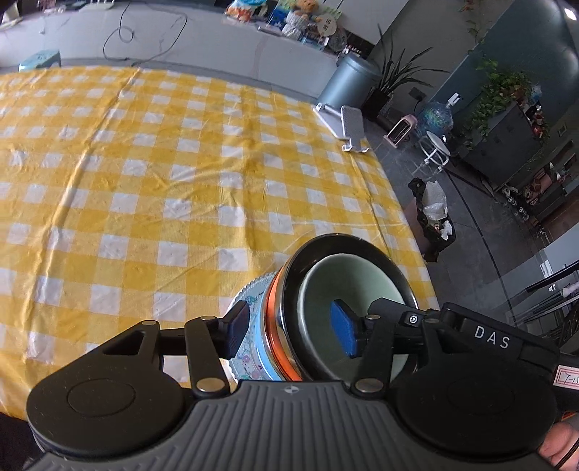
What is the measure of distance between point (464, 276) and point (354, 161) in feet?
3.893

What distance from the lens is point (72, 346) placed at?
164mm

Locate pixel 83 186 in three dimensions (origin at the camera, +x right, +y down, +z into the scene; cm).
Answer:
(-23.9, -6.4, 24.0)

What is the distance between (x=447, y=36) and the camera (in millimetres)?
1338

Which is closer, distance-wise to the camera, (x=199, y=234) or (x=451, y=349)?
(x=451, y=349)

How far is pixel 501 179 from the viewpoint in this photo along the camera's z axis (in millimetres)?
2527

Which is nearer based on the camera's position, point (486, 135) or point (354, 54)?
point (354, 54)

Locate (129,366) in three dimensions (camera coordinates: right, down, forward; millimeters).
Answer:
(-45, 35, 60)

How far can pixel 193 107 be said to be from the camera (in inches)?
15.28

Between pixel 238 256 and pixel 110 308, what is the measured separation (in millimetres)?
144

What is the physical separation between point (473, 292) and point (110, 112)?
165.7cm

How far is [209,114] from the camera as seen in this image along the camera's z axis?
394 mm

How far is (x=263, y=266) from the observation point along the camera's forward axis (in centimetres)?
29.0

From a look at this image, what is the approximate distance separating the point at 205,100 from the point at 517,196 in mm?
4446

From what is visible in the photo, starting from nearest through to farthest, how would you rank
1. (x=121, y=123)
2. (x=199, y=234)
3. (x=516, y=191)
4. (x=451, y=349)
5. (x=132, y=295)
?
(x=451, y=349) → (x=132, y=295) → (x=199, y=234) → (x=121, y=123) → (x=516, y=191)

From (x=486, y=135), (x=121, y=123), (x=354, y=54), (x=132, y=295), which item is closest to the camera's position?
(x=132, y=295)

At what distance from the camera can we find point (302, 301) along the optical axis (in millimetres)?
156

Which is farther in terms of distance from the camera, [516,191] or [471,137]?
[516,191]

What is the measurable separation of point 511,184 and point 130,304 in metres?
4.246

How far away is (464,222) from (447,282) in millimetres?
756

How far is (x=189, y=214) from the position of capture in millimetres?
286

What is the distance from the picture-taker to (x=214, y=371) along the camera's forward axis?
0.066m

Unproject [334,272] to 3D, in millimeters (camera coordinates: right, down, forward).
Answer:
(31, 21, 186)
